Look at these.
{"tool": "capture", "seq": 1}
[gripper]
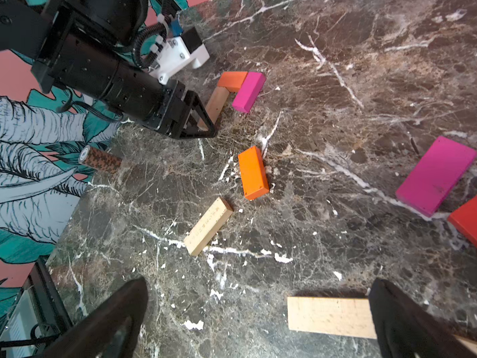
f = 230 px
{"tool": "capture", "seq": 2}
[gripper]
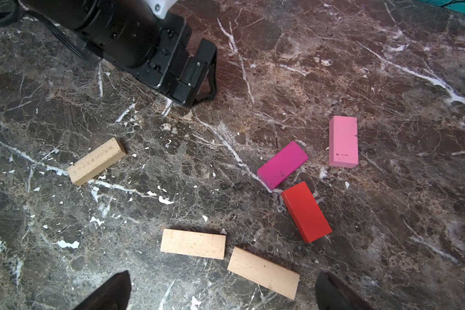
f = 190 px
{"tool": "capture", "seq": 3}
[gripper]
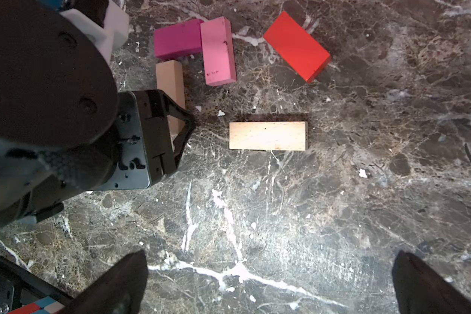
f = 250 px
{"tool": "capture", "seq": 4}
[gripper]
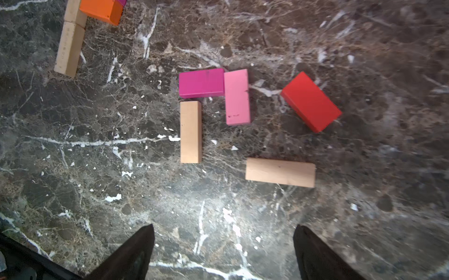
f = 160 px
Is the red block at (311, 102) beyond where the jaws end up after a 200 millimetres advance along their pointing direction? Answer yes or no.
no
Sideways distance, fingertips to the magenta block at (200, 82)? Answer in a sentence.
The lateral shift required before the jaws line up with the magenta block at (200, 82) is 29 millimetres left.
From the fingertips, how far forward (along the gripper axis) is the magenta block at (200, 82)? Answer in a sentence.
The approach-axis offset between the TCP and the magenta block at (200, 82) is 149 millimetres.
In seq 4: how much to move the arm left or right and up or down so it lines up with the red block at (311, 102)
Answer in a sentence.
The lateral and vertical move bringing the gripper in line with the red block at (311, 102) is 97 millimetres right and 48 millimetres up.
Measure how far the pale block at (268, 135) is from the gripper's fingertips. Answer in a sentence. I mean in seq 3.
The pale block at (268, 135) is located 145 millimetres from the end effector's fingertips.
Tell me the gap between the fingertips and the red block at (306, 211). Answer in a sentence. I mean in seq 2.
From the end effector fingertips to the red block at (306, 211) it is 160 millimetres.
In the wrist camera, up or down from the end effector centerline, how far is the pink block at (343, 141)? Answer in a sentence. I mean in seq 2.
In the wrist camera image, the vertical offset of the pink block at (343, 141) from the gripper's pointing line is 15 millimetres up.
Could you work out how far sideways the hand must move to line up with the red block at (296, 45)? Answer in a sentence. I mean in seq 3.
Lining my fingers up with the red block at (296, 45) takes a sideways move of 25 millimetres right.
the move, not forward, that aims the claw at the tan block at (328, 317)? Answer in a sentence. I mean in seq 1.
To aim the arm at the tan block at (328, 317), jog it 60 millimetres right and 108 millimetres down.
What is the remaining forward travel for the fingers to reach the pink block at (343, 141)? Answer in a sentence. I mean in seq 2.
The approach depth from the fingertips to the pink block at (343, 141) is about 169 millimetres.
